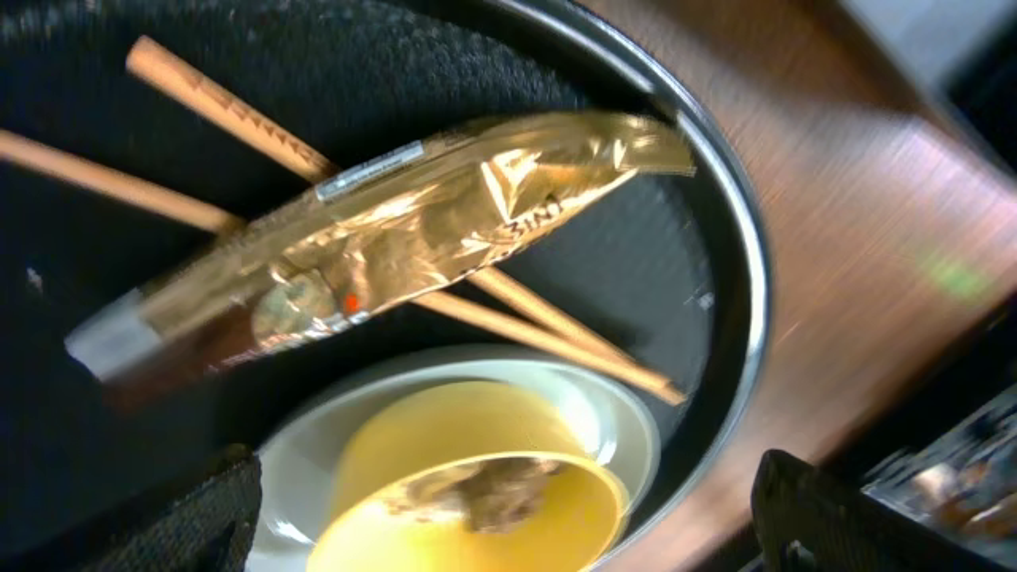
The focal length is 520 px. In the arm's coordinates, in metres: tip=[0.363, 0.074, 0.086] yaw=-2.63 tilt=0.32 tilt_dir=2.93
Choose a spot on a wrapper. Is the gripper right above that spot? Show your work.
Wrapper: pixel (418, 216)
Going straight down, the gripper lands at: (450, 276)
Gap right in the picture ≈ -0.007 m
Gap up in the picture ≈ 0.019 m
Picture right, in the arm's axes = (cos(yaw), sin(yaw)) = (cos(-2.63), sin(-2.63)) = (-0.872, -0.490)
Picture up, in the arm's axes = (-sin(yaw), cos(yaw)) = (0.490, -0.872)
Move = gap right × picture right + gap up × picture up = -0.007 × (-0.872, -0.490) + 0.019 × (0.490, -0.872) = (0.015, -0.013) m
Goal = tip + move = (0.363, 0.074) + (0.015, -0.013) = (0.378, 0.061) m
Length of the move = √(0.015² + (-0.013)²) = 0.01985 m
Lined up (within 0.02 m)? 0.01985 < 0.02, so yes
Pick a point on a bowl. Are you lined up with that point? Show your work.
Bowl: pixel (467, 421)
Going straight down, the gripper lands at: (450, 276)
Gap right in the picture ≈ 0.001 m
Gap up in the picture ≈ -0.057 m
Picture right, in the arm's axes = (cos(yaw), sin(yaw)) = (cos(-2.63), sin(-2.63)) = (-0.872, -0.490)
Picture up, in the arm's axes = (-sin(yaw), cos(yaw)) = (0.490, -0.872)
Move = gap right × picture right + gap up × picture up = 0.001 × (-0.872, -0.490) + (-0.057) × (0.490, -0.872) = (-0.029, 0.049) m
Goal = tip + move = (0.363, 0.074) + (-0.029, 0.049) = (0.334, 0.123) m
Length of the move = √((-0.029)² + 0.049²) = 0.057 m
Lined up (within 0.02 m)? 0.057 ≥ 0.02, so no
